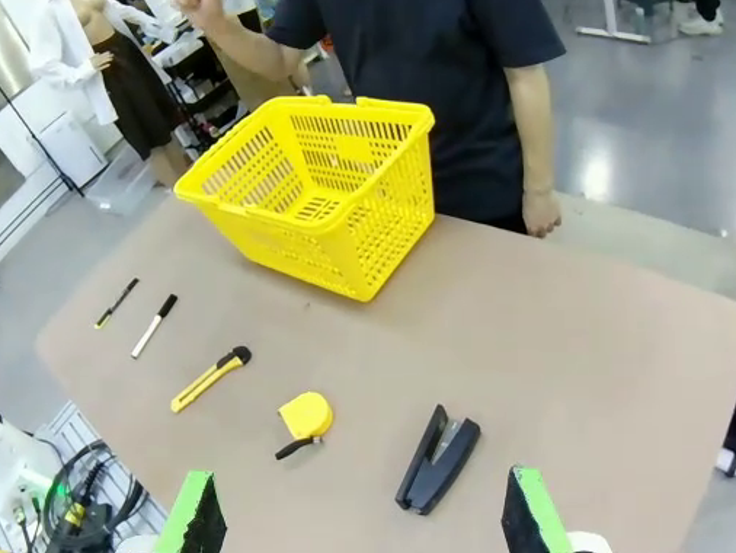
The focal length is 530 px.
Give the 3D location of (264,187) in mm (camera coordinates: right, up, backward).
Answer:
(-181, 158, -904)

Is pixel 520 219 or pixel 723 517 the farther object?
pixel 723 517

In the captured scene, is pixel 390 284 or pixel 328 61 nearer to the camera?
pixel 390 284

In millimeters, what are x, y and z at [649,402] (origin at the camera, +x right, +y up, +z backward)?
(313, -134, -514)

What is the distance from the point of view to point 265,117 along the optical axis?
34.40 inches

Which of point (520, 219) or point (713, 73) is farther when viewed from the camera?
point (713, 73)

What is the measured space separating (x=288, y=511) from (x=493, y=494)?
23.8 centimetres

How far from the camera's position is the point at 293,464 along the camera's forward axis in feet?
2.00

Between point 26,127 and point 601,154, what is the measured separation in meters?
4.08

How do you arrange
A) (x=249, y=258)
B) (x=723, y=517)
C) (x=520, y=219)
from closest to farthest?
(x=249, y=258) → (x=520, y=219) → (x=723, y=517)

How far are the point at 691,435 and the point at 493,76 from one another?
62.9cm

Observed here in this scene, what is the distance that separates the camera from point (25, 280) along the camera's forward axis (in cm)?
323.9

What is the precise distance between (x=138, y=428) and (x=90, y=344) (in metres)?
0.28

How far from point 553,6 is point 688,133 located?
76.12 inches

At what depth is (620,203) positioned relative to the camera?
1990 mm

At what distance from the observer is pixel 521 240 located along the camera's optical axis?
0.74 meters

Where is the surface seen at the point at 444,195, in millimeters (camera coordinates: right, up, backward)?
(142, 152, -969)

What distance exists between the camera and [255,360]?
747mm

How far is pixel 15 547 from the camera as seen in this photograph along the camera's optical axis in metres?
0.78

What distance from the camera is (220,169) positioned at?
2.713 ft

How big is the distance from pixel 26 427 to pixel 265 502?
2.32 metres

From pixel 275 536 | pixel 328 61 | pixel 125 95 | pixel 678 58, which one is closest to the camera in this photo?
pixel 275 536

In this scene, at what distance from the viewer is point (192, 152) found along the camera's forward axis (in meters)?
3.21
